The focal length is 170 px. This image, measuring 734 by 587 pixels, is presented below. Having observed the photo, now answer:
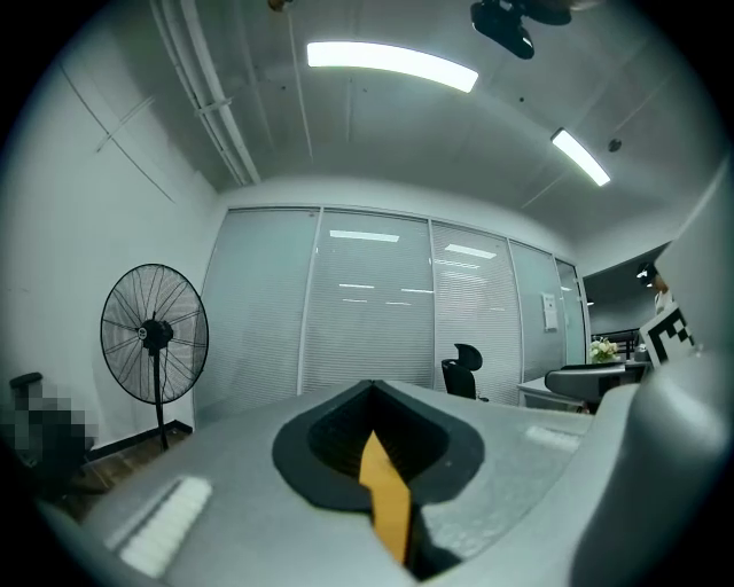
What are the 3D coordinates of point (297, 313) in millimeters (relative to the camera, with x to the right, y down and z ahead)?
(-558, 137, 1309)

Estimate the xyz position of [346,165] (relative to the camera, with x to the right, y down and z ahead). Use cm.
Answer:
(-24.4, -149.4, 169.5)

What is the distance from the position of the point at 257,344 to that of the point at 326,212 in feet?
4.338

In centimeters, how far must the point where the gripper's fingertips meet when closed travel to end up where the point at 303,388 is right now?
135.4

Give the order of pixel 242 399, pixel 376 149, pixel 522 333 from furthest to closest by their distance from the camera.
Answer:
1. pixel 376 149
2. pixel 522 333
3. pixel 242 399

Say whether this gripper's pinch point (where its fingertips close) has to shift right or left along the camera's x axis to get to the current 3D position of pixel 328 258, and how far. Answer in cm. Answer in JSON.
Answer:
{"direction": "left", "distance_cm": 34.6}

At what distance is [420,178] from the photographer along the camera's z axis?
5.753 feet

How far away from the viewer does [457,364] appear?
107.1 centimetres

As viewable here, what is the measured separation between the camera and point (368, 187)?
164.7 cm

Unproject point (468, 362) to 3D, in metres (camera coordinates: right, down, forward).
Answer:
(0.640, 0.427, 0.980)

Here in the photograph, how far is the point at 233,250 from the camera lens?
4.504ft

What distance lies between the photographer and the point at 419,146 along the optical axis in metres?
1.756

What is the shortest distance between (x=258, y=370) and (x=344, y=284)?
3.229 ft

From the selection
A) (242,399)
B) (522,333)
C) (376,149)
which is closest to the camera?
(242,399)

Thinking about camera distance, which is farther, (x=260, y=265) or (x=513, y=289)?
(x=513, y=289)

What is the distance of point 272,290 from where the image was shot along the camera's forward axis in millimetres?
1329

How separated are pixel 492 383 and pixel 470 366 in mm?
748

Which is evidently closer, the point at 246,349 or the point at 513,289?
the point at 246,349

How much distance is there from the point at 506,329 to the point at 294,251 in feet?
7.076

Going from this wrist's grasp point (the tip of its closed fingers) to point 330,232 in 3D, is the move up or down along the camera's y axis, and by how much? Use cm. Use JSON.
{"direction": "up", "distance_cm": 63.6}

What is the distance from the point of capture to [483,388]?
1.303 m

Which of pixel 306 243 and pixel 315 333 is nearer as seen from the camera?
pixel 315 333

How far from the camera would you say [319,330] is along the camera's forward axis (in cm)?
129.8

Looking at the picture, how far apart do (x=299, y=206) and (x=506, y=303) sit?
7.542 ft

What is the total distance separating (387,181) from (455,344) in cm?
174.6

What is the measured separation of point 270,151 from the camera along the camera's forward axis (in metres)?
1.668

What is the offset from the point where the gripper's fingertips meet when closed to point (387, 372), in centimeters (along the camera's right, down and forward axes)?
(13.7, 53.4, 116.4)
